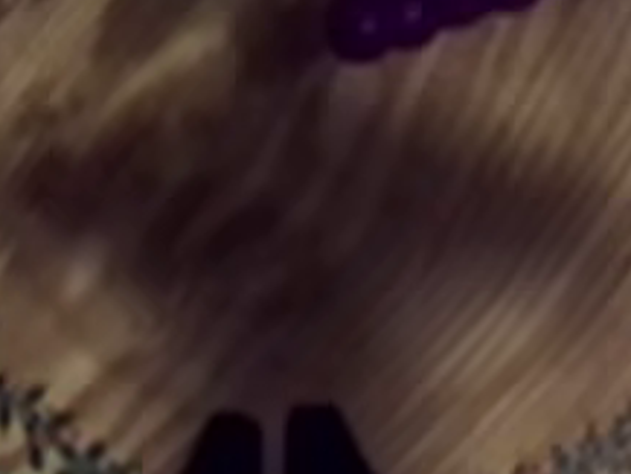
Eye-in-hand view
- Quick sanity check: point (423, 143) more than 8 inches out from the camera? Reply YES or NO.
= YES.
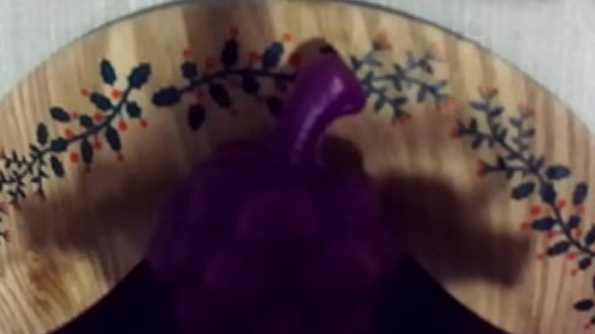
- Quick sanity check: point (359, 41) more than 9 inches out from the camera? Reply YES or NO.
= NO.
